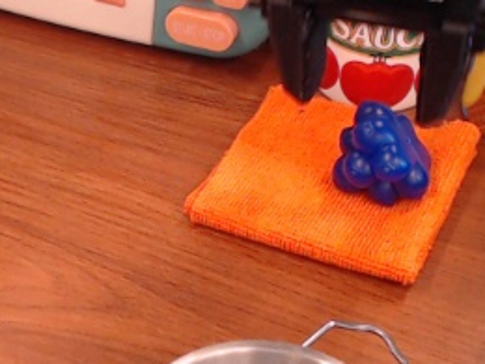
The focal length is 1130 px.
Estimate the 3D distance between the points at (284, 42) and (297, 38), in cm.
0.6
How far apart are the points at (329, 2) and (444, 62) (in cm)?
5.0
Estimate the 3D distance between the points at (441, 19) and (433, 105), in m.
0.036
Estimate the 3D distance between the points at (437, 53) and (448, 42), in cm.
0.7
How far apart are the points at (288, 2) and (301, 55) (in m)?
0.024
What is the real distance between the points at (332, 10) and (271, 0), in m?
0.024
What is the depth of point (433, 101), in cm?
44.0
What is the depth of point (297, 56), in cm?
45.1
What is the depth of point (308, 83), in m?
0.467
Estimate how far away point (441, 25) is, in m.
0.417
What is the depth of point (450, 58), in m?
0.421
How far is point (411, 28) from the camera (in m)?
0.430
